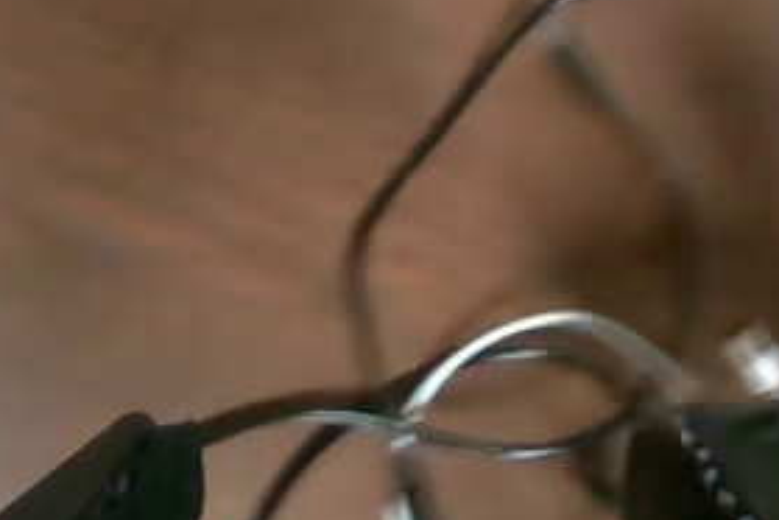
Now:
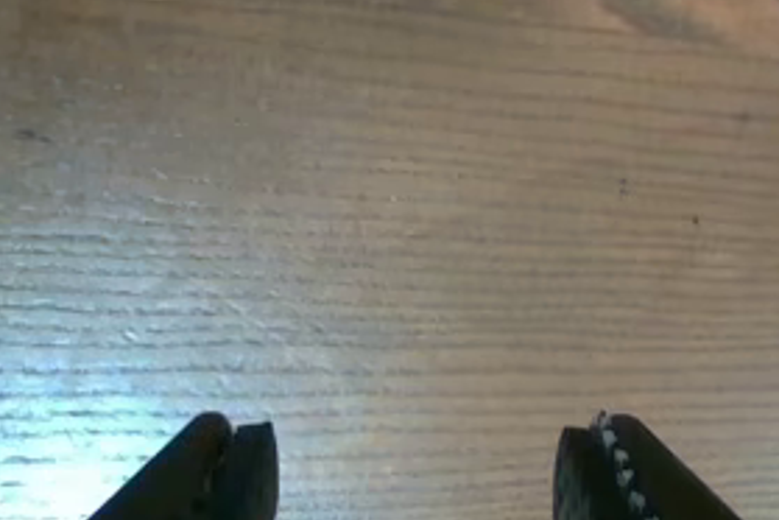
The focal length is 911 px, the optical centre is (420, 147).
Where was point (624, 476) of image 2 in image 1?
on the gripper
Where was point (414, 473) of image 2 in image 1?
out of view
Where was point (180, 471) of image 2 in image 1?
on the gripper
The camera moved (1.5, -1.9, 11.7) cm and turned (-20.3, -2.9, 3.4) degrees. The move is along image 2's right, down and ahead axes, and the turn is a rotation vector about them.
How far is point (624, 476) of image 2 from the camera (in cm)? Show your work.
Same point in image 1: it moves with the camera, so can't triangulate
Depth ≈ 8.2 cm
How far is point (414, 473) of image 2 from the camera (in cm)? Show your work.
Same point in image 1: out of view, so can't triangulate
Depth ≈ 20.8 cm
